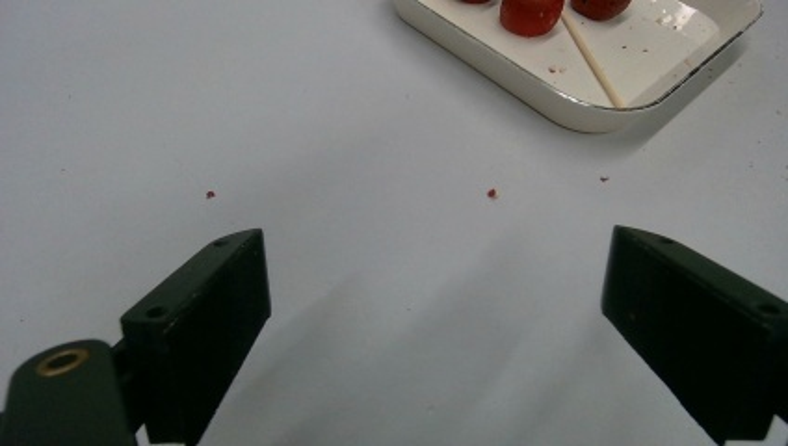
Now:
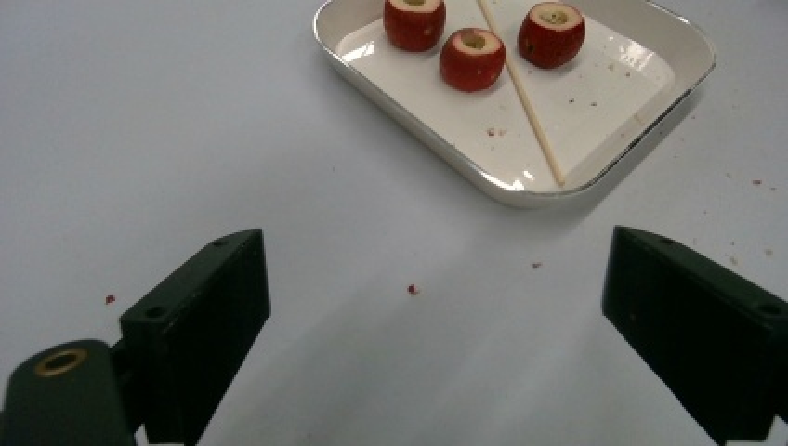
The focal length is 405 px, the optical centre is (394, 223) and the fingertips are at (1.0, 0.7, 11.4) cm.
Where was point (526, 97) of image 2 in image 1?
[582, 42]
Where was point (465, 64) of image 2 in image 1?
[529, 5]
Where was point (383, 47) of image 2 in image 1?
[445, 1]
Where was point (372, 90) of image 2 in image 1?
[442, 23]
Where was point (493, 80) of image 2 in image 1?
[551, 27]
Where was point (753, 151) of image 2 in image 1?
out of view
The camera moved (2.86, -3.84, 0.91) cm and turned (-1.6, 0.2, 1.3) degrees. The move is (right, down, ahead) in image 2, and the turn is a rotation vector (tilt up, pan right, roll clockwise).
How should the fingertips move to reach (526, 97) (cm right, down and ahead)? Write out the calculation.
Same point in image 1: (582, 42)
Lens distortion: small
With the camera's turn undone = (582, 42) rotated by (1.6, -0.2, -1.3) degrees = (578, 24)
Shift in y = 24 − 97 = -73 px
Pixels from centre = 24 − 223 = -199 px
Depth = (focal length × move down − pixels from centre × move ahead) ÷ shift = (405 × (-3.84) − (-199) × 0.91) ÷ (-73) = (-1555.2 − (-181.09)) ÷ (-73) = -1374.11 ÷ (-73) = 18.8 cm
Right of the camera = (x − centre x) × depth ÷ focal length = (526 − 394) × 18.8 ÷ 405 = 6.1 cm
Down from the camera = (y − centre y) × depth ÷ focal length = (97 − 223) × 18.8 ÷ 405 = -5.8 cm
From the fingertips = (right, down, depth) − fingertips = (6.1, -5.8, 18.8) − (1.0, 0.7, 11.4) = (5.1, -6.5, 7.4) cm
Would the fingertips close on that exact spot? no
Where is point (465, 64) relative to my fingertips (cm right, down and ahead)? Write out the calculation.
Same point in image 1: (529, 5)
Lens distortion: small
With the camera's turn undone = (529, 5) rotated by (1.6, -0.2, -1.3) degrees = (524, -13)
Shift in y = -13 − 64 = -77 px
Pixels from centre = -13 − 223 = -236 px
Depth = (focal length × move down − pixels from centre × move ahead) ÷ shift = (405 × (-3.84) − (-236) × 0.91) ÷ (-77) = (-1555.2 − (-214.76)) ÷ (-77) = -1340.44 ÷ (-77) = 17.4 cm
Right of the camera = (x − centre x) × depth ÷ focal length = (465 − 394) × 17.4 ÷ 405 = 3.1 cm
Down from the camera = (y − centre y) × depth ÷ focal length = (64 − 223) × 17.4 ÷ 405 = -6.8 cm
From the fingertips = (right, down, depth) − fingertips = (3.1, -6.8, 17.4) − (1.0, 0.7, 11.4) = (2.1, -7.5, 6.0) cm
Would the fingertips close on that exact spot? no
